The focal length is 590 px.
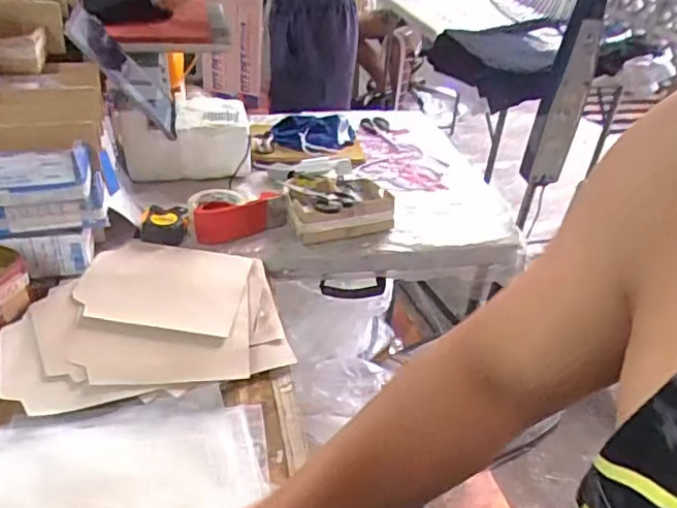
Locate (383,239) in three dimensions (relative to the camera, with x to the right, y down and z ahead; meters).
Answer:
(0.081, -0.027, 1.061)

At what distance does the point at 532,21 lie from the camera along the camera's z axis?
2.147 metres

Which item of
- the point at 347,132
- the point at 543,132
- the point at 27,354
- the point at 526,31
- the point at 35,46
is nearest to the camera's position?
the point at 27,354

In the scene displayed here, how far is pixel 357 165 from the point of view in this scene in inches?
49.60

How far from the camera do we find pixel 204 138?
115.6 cm

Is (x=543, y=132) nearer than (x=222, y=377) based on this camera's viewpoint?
No

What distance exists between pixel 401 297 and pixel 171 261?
3.775 feet

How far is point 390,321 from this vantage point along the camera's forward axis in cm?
196.7

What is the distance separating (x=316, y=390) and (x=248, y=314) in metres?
0.512

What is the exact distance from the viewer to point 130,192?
1.059 m

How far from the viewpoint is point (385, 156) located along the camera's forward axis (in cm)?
135.7

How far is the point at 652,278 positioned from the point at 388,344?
1721 mm

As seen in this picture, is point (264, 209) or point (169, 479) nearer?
point (169, 479)

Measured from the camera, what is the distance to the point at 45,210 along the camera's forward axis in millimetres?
814

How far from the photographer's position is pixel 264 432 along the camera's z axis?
730mm

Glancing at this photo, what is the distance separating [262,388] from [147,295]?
0.216 m

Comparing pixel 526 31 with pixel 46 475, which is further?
pixel 526 31

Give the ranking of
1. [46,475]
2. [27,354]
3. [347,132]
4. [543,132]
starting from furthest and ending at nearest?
[347,132]
[543,132]
[27,354]
[46,475]

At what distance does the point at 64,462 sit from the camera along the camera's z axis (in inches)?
26.24

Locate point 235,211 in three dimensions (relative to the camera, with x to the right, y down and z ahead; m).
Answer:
(-0.174, -0.072, 0.989)

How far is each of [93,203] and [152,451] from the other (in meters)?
0.368

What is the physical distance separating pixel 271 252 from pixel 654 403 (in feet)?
2.603

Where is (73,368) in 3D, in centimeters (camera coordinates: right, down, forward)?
(-33.7, 14.5, 74.3)
